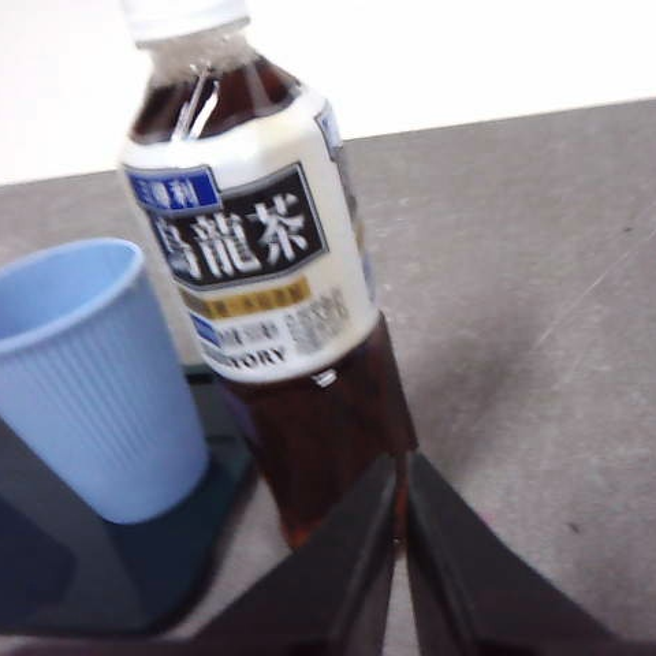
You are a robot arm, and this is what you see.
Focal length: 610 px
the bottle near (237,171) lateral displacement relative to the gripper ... left by 0.042 metres
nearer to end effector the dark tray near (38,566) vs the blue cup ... the blue cup
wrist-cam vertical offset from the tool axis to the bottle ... up by 0.052 metres
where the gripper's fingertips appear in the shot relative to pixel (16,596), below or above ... above
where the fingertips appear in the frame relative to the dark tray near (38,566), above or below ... above
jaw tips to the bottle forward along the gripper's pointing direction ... 0.060 metres
